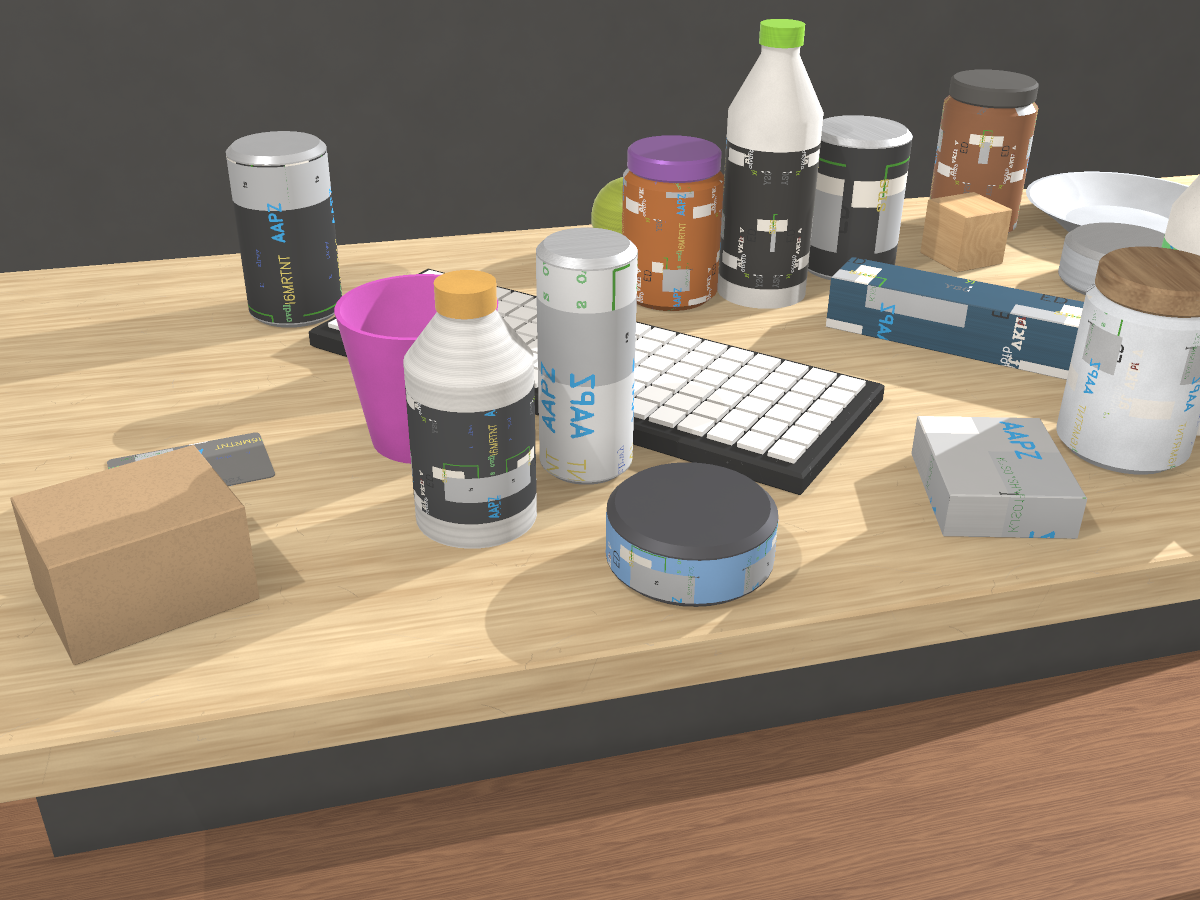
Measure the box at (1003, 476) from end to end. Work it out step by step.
Real size ≈ 8.0 cm
Endpoints: (920, 475), (1074, 478)
Size in pixels = √((1074 − 920)² + (478 − 475)²) = 154 px
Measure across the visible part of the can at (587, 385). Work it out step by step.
Real size ≈ 13.9 cm
Endpoints: (587, 228), (587, 484)
Size in pixels = 484 − 228 = 256 px
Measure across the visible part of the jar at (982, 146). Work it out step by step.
Real size ≈ 7.3 cm
Endpoints: (938, 138), (1029, 155)
Size in pixels = √((1029 − 938)² + (155 − 138)²) = 93 px
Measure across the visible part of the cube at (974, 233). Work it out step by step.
Real size ≈ 6.3 cm
Endpoints: (924, 224), (1006, 240)
Size in pixels = √((1006 − 924)² + (240 − 224)²) = 84 px
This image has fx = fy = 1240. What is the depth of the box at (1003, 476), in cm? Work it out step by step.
Depth = focal length × real size / size in pixels = 1240 × 8.0 / 154 = 64.4 cm
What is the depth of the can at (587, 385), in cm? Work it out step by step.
Depth = focal length × real size / size in pixels = 1240 × 13.9 / 256 = 67.3 cm
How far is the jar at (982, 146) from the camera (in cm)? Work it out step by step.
Depth = focal length × real size / size in pixels = 1240 × 7.3 / 93 = 97.3 cm
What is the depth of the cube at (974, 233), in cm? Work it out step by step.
Depth = focal length × real size / size in pixels = 1240 × 6.3 / 84 = 93.0 cm
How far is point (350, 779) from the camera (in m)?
1.52
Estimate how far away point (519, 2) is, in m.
1.11
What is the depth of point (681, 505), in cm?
60.9
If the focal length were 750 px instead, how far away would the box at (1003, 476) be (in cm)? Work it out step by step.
Depth = focal length × real size / size in pixels = 750 × 8.0 / 154 = 39.0 cm
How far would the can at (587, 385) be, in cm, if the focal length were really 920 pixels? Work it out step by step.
Depth = focal length × real size / size in pixels = 920 × 13.9 / 256 = 50.0 cm
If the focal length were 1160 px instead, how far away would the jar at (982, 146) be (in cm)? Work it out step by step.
Depth = focal length × real size / size in pixels = 1160 × 7.3 / 93 = 91.1 cm
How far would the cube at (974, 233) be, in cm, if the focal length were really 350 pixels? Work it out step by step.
Depth = focal length × real size / size in pixels = 350 × 6.3 / 84 = 26.2 cm
